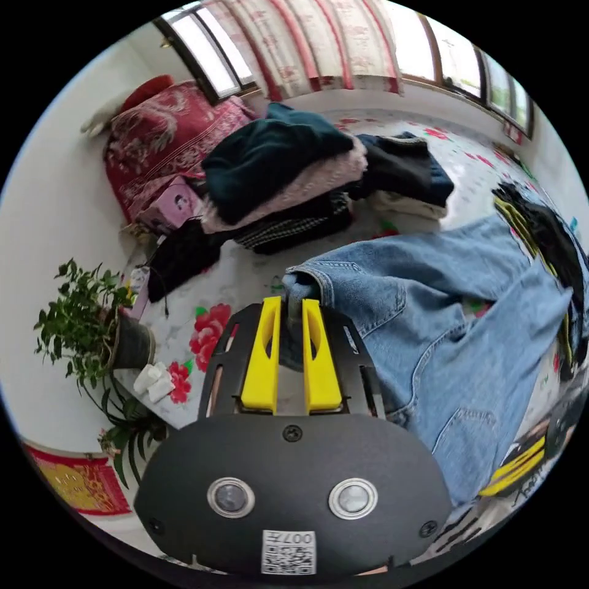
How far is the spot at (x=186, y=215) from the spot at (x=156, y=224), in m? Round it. Approx. 0.16 m
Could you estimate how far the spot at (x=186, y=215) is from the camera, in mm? Approx. 649 mm
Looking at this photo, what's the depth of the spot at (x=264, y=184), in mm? Approx. 249 mm
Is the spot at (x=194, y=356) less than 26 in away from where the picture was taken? Yes
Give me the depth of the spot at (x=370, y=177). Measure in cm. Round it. Approx. 31 cm
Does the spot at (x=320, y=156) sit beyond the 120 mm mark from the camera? Yes
